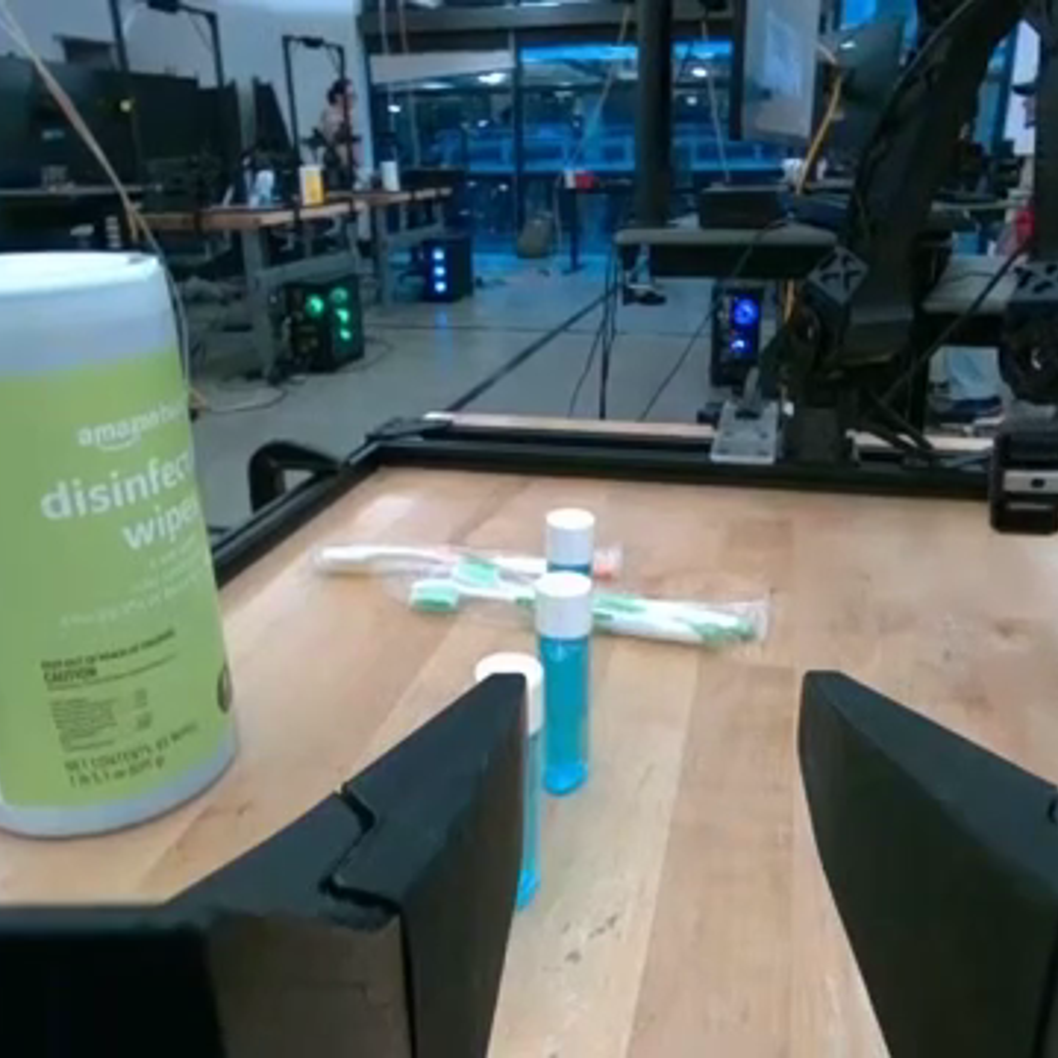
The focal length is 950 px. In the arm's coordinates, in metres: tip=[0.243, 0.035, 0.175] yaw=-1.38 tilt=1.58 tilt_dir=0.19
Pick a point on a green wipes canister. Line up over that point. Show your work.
Green wipes canister: at (13, 348)
Where the gripper would land: below the image
Error right in the image ≈ -0.194 m
Error up in the image ≈ 0.217 m
Image right, in the arm's axes = (cos(yaw), sin(yaw)) = (cos(-1.38), sin(-1.38)) = (0.190, -0.982)
Image up, in the arm's axes = (-sin(yaw), cos(yaw)) = (0.982, 0.190)
Move = error right × image right + error up × image up = -0.194 × (0.190, -0.982) + 0.217 × (0.982, 0.190) = (0.176, 0.232) m
New position = tip + move = (0.243, 0.035) + (0.176, 0.232) = (0.419, 0.267) m
Length of the move = √(0.176² + 0.232²) = 0.291 m
Lined up to begin with (within 0.02 m)? 0.291 ≥ 0.02, so no
